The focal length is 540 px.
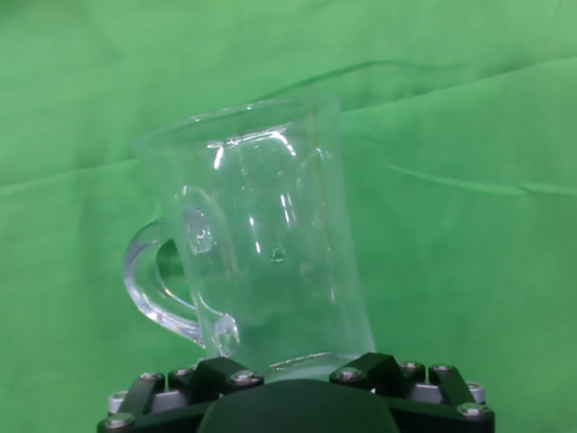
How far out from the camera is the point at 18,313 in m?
0.283

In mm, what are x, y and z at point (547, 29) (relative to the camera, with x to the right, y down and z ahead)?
(126, -91, 260)

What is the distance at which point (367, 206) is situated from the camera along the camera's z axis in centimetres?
26.8

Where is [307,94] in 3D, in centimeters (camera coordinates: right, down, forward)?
(0.9, -6.1, 27.1)

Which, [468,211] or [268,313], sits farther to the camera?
[468,211]

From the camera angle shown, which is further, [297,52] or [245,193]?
[297,52]

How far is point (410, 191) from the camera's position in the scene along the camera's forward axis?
0.267 m

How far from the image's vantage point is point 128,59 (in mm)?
279

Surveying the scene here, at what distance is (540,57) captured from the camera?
0.855ft

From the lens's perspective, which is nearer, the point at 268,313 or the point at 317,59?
the point at 268,313

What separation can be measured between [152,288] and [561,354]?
0.198 metres

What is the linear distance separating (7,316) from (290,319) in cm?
15.0

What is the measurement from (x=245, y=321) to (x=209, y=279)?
0.079ft

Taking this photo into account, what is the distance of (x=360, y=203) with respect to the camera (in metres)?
0.266

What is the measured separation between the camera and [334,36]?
0.270 m

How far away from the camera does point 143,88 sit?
0.279 meters

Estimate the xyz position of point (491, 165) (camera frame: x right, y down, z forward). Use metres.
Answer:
(0.099, -0.025, 0.263)

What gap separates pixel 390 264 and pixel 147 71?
0.156 meters

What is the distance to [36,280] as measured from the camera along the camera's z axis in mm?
283

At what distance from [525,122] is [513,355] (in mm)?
113
